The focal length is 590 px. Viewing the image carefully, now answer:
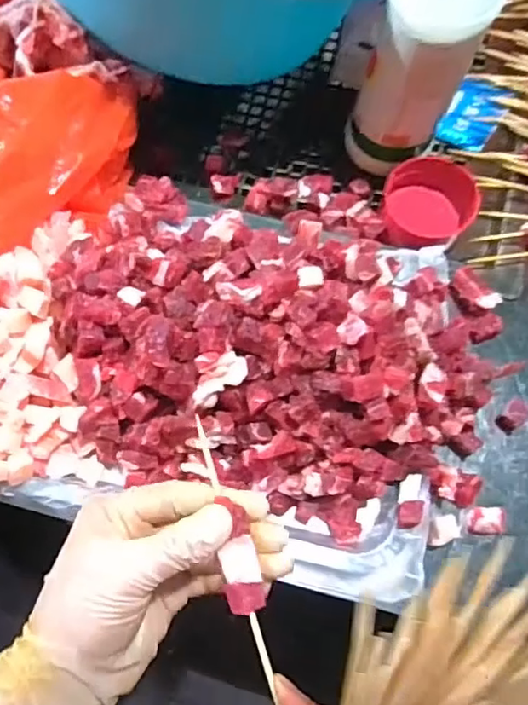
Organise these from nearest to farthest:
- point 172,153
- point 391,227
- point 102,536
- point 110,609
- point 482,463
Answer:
point 110,609 < point 102,536 < point 482,463 < point 391,227 < point 172,153

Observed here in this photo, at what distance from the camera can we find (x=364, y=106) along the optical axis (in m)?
0.455

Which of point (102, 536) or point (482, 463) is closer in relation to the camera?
point (102, 536)

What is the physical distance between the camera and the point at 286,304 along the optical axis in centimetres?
34.0

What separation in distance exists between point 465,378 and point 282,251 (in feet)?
0.452

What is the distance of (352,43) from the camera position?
48.5 cm

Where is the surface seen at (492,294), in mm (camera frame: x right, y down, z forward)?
(146, -32, 423)

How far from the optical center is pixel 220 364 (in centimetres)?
32.9

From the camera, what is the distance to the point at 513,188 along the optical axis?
0.478m

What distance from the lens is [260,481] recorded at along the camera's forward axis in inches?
13.75

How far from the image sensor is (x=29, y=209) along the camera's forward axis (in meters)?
0.368

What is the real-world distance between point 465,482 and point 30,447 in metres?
0.272

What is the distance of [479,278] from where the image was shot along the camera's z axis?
0.448 metres

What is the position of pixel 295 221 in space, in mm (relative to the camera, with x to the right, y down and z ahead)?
(18, -86, 436)

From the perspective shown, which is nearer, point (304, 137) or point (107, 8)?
point (107, 8)

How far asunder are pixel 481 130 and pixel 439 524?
0.313m

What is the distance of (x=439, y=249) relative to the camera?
1.415 ft

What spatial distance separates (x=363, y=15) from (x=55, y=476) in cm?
38.8

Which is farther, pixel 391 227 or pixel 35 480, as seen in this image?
pixel 391 227

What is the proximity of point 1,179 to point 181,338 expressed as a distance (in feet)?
0.482

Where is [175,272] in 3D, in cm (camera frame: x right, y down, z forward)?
(-5.3, -4.2, 34.1)

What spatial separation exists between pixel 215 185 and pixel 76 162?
11.7cm

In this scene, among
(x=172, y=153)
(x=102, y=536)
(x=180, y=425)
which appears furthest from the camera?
(x=172, y=153)
